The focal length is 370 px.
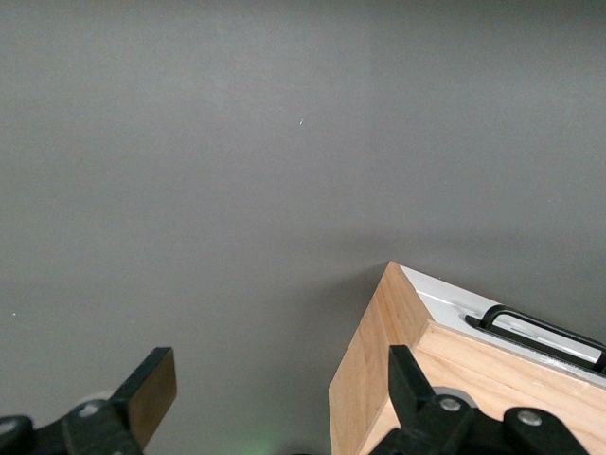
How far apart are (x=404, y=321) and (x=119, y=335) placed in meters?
0.489

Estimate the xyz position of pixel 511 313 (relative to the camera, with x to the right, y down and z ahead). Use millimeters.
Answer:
(240, 95, 425)

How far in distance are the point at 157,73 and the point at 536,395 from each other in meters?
0.629

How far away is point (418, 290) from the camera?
1.561ft

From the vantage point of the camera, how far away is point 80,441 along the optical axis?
0.297 feet

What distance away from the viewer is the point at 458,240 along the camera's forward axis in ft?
1.879

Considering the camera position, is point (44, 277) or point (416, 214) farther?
point (44, 277)

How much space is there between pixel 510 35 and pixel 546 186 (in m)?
0.222

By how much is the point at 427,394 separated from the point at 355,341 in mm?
496

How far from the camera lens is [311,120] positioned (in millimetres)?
533

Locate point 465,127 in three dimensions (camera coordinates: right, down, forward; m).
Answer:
(0.231, -0.151, 0.529)

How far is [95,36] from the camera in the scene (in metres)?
0.512

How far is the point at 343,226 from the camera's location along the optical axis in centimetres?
57.2

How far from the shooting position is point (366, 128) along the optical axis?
1.750 ft

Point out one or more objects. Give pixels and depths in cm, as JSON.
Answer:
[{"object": "box", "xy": [380, 378], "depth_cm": 44.0}]

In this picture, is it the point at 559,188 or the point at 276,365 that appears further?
the point at 276,365

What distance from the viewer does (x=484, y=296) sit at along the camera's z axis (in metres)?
0.596
